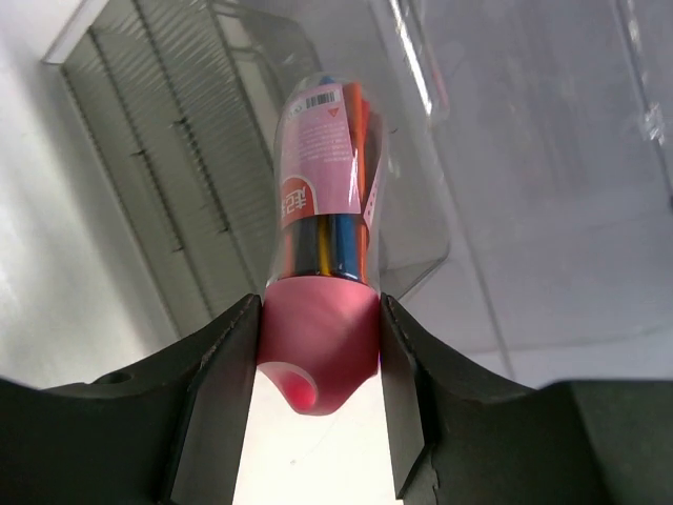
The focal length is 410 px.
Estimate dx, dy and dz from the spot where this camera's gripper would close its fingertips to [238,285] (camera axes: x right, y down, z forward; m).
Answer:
(-0.056, 0.000, 0.111)

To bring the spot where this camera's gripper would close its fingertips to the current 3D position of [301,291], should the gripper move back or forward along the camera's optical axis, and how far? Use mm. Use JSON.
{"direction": "back", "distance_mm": 20}

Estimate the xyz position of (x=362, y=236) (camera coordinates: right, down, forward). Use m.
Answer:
(0.009, -0.008, 0.145)

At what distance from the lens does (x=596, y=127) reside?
1.058 feet

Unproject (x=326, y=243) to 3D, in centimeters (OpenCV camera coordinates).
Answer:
(-0.3, -0.5, 13.9)

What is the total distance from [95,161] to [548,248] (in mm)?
387

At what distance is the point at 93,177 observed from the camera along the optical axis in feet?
0.98

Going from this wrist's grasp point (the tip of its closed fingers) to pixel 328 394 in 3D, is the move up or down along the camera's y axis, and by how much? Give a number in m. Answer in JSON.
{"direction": "down", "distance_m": 0.024}

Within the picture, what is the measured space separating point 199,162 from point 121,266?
114 mm

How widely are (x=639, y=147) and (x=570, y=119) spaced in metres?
0.06

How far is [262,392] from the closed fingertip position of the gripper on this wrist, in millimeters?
256

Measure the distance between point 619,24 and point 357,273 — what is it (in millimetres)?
311

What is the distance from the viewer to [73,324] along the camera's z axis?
0.27 meters

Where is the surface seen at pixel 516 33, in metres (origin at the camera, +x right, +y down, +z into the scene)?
(0.141, -0.176, 0.318)

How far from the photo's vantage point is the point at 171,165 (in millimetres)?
258

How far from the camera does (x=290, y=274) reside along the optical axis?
0.14 m

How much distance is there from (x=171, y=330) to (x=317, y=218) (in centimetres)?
22.6

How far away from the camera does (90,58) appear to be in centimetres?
27.4

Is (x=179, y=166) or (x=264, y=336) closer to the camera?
(x=264, y=336)

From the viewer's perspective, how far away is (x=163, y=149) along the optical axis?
0.26m

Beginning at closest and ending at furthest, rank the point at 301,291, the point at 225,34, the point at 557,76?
the point at 301,291 < the point at 225,34 < the point at 557,76

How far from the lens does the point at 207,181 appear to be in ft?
0.80

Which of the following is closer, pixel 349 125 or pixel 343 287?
pixel 343 287

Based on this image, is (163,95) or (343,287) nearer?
(343,287)

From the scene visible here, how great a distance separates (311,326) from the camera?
12.5cm

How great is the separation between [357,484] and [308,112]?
0.42 meters

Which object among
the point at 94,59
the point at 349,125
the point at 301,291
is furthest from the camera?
the point at 94,59
